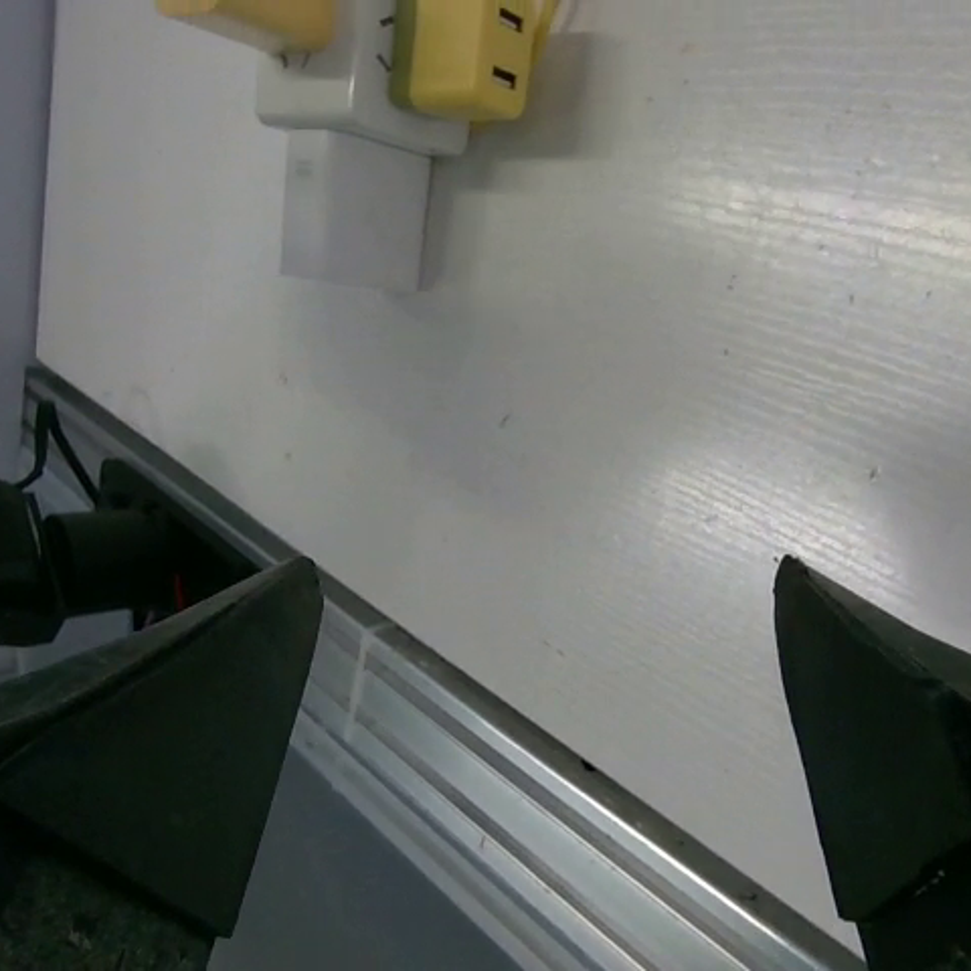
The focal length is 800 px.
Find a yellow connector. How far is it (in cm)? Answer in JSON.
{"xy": [462, 61], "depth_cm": 25.9}
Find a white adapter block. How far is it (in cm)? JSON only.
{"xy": [355, 191], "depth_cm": 30.6}
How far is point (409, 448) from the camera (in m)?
0.36
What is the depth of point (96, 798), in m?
0.08
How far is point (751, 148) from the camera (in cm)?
24.3
